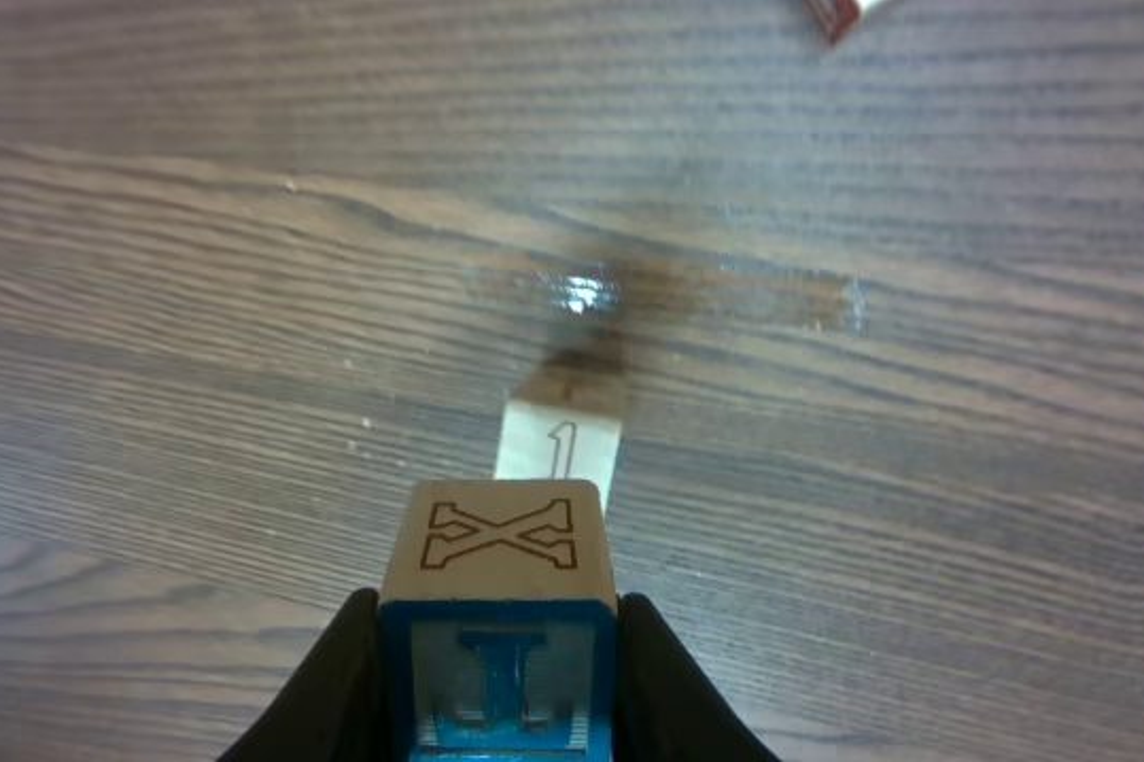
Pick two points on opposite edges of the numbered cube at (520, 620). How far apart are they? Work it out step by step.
Real span ~ 2.8 cm
Edges: (380, 620), (614, 620)
Span in pixels = 614 - 380 = 234 px
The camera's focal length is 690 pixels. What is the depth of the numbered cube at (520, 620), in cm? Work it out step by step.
Distance from the camera = focal length * real span / span in pixels = 690 * 2.8 / 234 = 8.3 cm
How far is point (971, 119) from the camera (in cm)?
19.8
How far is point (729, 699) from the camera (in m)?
0.24
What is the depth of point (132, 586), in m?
0.28
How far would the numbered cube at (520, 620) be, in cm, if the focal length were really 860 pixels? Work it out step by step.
Distance from the camera = focal length * real span / span in pixels = 860 * 2.8 / 234 = 10.3 cm
